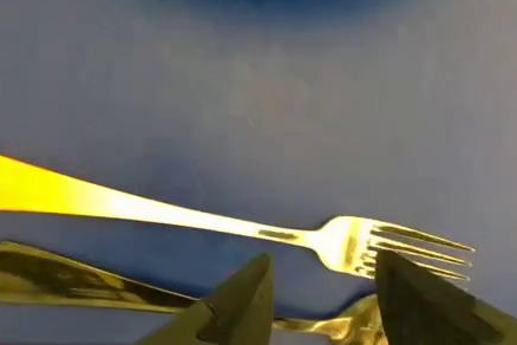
<question>Does a move to the right take the gripper away from the orange-handled fork at 143,208?</question>
<answer>yes</answer>
<question>Answer left or right: which side of the hand is the dark spoon at 72,280 on in the photo?</question>
<answer>left</answer>
<question>With the dark spoon at 72,280 as the reference, is the orange-handled fork at 143,208 down or up on screen?</question>
<answer>up</answer>
